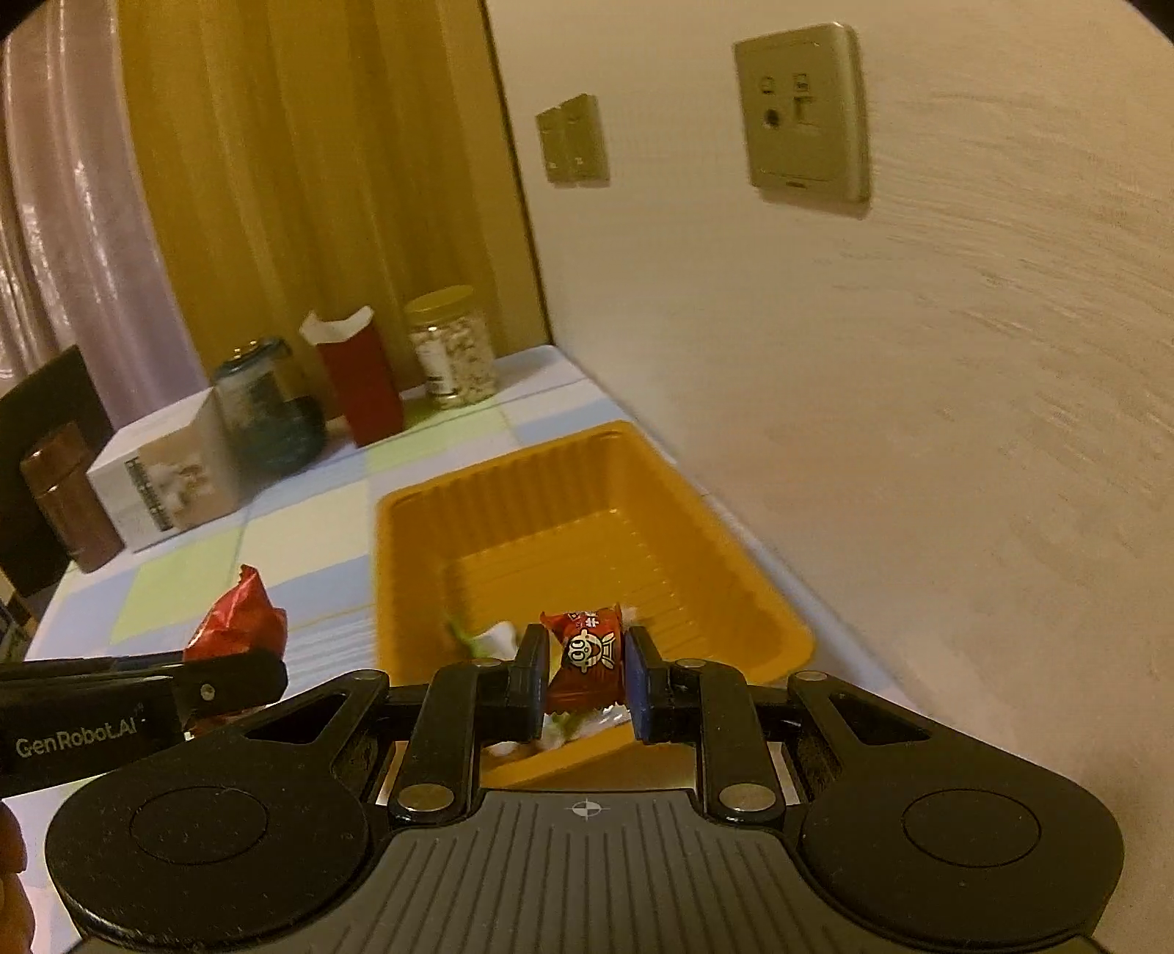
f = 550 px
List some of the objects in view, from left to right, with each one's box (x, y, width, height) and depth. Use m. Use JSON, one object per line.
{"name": "white box", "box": [88, 389, 156, 161], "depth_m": 0.541}
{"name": "yellow curtain", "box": [120, 0, 424, 406], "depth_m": 0.540}
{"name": "glass jar", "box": [213, 338, 113, 140], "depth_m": 0.603}
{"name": "yellow plastic bin", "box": [376, 422, 437, 365], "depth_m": 0.458}
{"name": "glass jar", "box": [405, 285, 92, 123], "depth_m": 0.635}
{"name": "light switch", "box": [536, 107, 40, 76], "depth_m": 0.477}
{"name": "wall socket", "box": [536, 94, 74, 90], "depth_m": 0.448}
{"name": "light switch", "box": [561, 94, 49, 89], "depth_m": 0.407}
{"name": "light switch", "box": [734, 23, 136, 179], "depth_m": 0.185}

